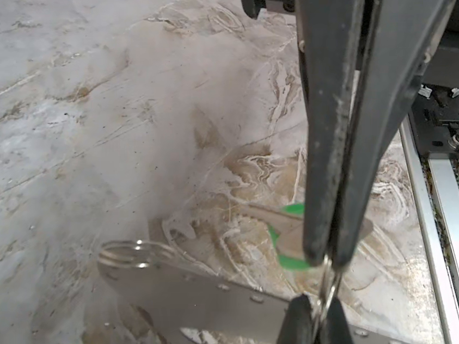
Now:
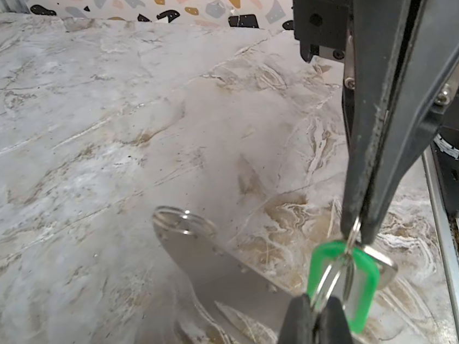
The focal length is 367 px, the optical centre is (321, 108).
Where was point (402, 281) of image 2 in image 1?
[375, 228]
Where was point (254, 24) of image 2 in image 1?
out of view
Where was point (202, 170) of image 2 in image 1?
[152, 124]
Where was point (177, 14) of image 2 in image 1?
out of view
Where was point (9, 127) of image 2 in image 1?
out of view
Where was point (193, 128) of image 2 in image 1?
[139, 79]
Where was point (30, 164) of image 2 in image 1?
out of view
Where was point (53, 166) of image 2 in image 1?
out of view
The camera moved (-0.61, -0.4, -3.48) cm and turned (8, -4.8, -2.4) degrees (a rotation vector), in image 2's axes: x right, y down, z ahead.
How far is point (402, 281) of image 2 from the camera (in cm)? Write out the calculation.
Match in image 1: (375, 228)
Lens distortion: small, but non-square pixels can throw off triangulation
Depth ≈ 32.0 cm
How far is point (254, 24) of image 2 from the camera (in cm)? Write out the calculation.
Match in image 1: out of view, so can't triangulate
Depth ≈ 72.3 cm
